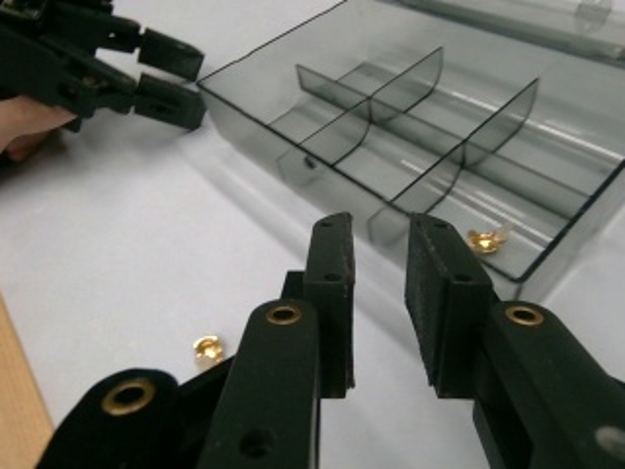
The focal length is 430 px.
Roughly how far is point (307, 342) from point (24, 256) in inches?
8.94

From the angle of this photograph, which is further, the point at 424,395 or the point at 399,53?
the point at 399,53

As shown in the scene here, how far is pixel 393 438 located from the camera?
13.8 centimetres

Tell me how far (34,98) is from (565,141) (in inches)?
10.73

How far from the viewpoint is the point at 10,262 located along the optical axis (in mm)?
233

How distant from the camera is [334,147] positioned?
218 mm

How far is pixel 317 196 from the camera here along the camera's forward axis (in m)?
0.19

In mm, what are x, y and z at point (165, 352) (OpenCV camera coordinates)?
(-60, 48, 177)

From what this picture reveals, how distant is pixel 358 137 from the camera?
228 mm

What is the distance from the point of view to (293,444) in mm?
46

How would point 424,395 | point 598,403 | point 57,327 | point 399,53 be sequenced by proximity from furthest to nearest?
1. point 399,53
2. point 57,327
3. point 424,395
4. point 598,403

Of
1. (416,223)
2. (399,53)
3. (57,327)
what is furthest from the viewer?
(399,53)

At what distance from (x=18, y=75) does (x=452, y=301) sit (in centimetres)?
24.5

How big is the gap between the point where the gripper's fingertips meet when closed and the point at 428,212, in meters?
0.09

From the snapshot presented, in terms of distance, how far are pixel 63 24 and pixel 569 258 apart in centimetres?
29.9

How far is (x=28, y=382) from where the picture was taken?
0.676 feet

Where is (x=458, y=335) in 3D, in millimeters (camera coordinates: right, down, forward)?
(26, 18, 74)

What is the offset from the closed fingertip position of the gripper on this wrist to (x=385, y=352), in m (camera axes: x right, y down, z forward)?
(0.010, 0.038, 0.045)

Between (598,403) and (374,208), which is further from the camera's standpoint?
(374,208)

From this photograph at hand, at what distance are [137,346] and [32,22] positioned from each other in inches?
7.01

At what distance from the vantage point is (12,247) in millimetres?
241

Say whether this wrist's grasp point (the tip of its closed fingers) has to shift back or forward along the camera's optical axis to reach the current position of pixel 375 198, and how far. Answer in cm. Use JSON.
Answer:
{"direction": "forward", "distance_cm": 3.3}

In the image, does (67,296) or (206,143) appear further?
(206,143)

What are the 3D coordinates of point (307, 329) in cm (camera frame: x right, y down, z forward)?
(-0.1, 1.5, 6.7)

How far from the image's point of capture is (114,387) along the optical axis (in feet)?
0.20

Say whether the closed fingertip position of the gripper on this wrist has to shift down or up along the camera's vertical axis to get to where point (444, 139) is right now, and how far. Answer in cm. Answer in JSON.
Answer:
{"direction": "up", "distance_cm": 5.1}

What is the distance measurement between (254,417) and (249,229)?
16.4 centimetres
